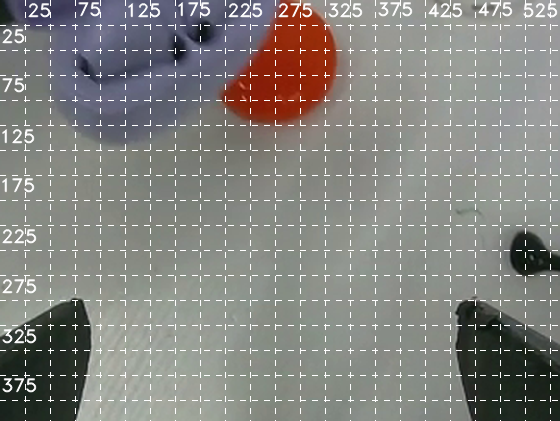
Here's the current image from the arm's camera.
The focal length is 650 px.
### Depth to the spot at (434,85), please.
Looks like 0.257 metres.

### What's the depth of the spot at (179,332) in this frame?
Its depth is about 0.237 metres.

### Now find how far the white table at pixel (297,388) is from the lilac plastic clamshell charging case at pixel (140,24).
Approximately 0.159 metres.

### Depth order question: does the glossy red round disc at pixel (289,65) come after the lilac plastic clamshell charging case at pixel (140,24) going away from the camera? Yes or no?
Yes

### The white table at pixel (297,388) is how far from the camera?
Looks like 0.231 metres.

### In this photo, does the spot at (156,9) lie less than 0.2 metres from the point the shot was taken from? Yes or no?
Yes

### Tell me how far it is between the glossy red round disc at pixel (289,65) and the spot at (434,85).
About 0.060 metres apart.

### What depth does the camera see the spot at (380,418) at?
That's 0.228 metres.

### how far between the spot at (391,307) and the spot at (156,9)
Roughly 0.159 metres.

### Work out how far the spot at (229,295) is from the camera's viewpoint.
I'd estimate 0.239 metres.

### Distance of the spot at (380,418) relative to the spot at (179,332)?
Close to 0.079 metres.

